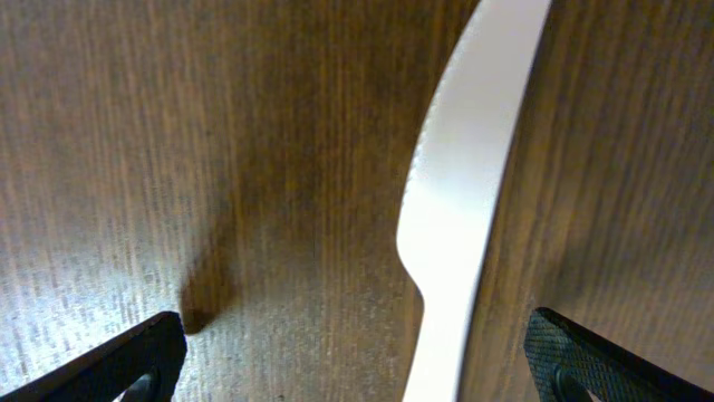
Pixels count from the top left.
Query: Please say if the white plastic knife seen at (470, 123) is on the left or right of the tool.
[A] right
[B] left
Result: [A] right
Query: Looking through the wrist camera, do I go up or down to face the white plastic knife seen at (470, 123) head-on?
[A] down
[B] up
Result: [B] up
